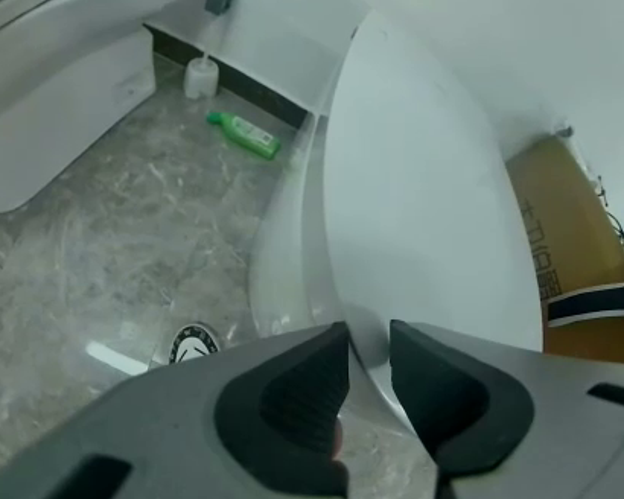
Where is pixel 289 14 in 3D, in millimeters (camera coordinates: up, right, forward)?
(623, -98, 440)

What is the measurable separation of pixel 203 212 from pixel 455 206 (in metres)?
0.551

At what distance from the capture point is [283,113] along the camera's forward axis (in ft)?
2.413

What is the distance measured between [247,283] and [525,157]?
989mm

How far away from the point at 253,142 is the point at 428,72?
515 millimetres

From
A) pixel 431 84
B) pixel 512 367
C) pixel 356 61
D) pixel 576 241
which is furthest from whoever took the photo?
pixel 576 241

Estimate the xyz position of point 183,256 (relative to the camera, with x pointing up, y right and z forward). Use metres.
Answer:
(-0.021, -0.288, 0.508)

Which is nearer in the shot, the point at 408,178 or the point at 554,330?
the point at 408,178

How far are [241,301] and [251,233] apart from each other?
0.557 feet

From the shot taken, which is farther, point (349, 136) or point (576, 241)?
point (576, 241)

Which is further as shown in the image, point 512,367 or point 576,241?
point 576,241

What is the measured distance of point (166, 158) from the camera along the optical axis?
552 millimetres

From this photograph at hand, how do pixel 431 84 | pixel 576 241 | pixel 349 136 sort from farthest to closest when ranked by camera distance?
pixel 576 241 > pixel 431 84 > pixel 349 136

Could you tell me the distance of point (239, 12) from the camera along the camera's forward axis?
45.7cm

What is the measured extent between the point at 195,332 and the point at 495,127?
1.024m

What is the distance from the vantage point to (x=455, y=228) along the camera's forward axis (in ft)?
0.557

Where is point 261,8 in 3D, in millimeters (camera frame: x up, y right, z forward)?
(644, -184, 437)

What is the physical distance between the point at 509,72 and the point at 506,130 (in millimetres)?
216

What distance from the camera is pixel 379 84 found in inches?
7.12

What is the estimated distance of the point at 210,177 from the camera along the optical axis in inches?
23.27

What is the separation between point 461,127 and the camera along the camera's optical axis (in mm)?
266

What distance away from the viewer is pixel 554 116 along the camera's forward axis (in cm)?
41.0

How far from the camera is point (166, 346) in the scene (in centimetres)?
43.8
